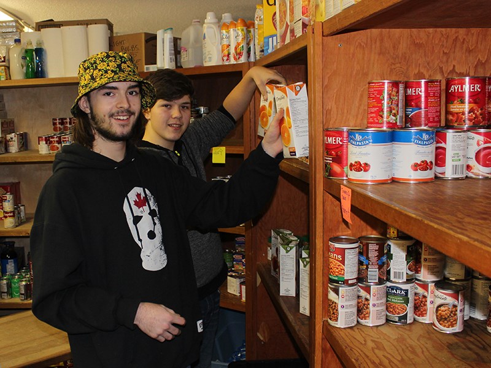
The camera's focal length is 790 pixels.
i need the depth for the canned tomato can @ (370, 156)
Answer: ~1.87 meters
Which sits closer to the camera, the paper towel roll @ (74, 48) or the juice carton @ (294, 119), in this frame?
Answer: the juice carton
How broad is the canned tomato can @ (370, 156)?
Answer: ~0.10 meters
What does the paper towel roll @ (74, 48) measure across?
Answer: ~0.13 meters
Which would the camera see as farther away: the plastic jug @ (211, 40) or the yellow and black patterned bucket hat?
Answer: the plastic jug
How do the juice carton @ (294, 119) and the paper towel roll @ (74, 48) compare in size? Which is bigger?
Answer: the paper towel roll
what length is the orange price tag
Answer: ~0.09 meters
how long is the plastic jug @ (211, 40)
Answer: ~0.23 meters
